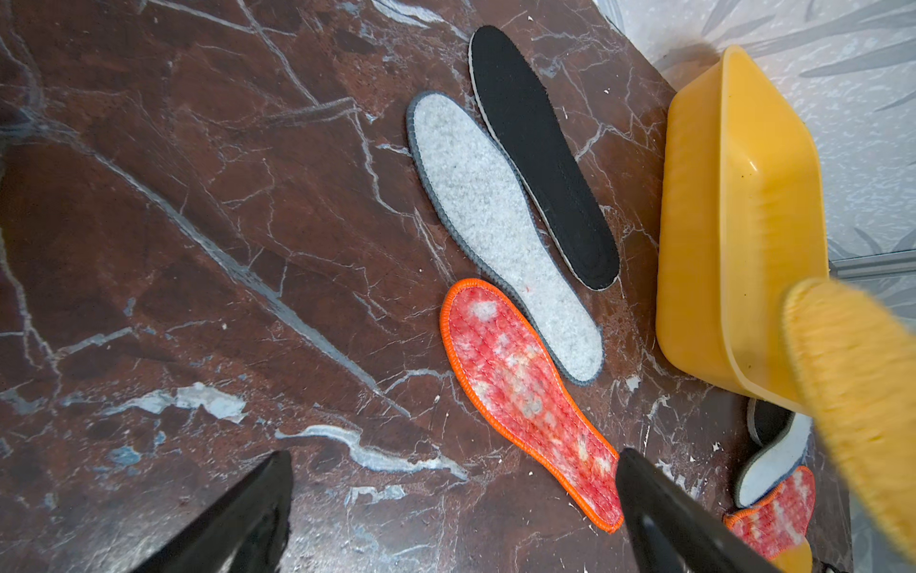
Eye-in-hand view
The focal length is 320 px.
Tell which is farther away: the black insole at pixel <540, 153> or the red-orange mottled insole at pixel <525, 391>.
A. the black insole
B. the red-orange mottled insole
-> A
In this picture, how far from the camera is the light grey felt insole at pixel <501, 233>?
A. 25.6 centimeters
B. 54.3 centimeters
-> A
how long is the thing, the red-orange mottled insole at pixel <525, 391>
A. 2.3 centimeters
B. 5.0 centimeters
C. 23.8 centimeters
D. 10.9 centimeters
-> C
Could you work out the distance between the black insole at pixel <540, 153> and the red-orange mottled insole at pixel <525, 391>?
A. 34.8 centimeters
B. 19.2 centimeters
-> B
